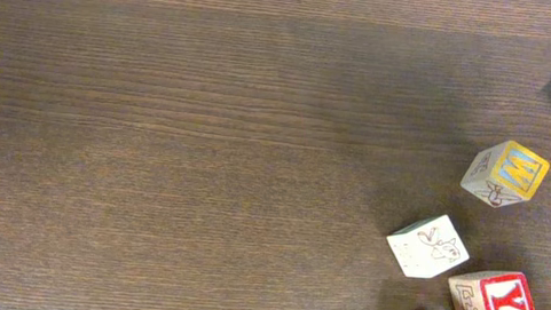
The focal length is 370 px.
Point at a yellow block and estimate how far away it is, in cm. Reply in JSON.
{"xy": [519, 171], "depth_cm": 23.9}
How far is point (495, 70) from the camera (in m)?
0.29
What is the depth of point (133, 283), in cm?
25.5
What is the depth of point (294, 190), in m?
0.27
